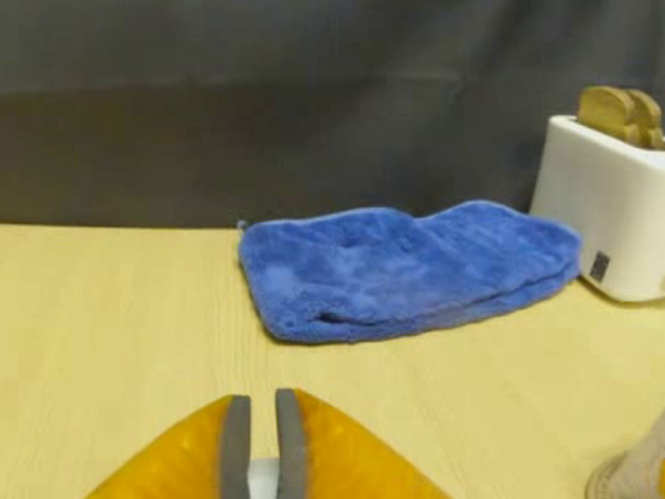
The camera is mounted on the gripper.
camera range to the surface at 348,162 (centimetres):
62.4
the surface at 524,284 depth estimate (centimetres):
51.6
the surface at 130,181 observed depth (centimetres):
57.6
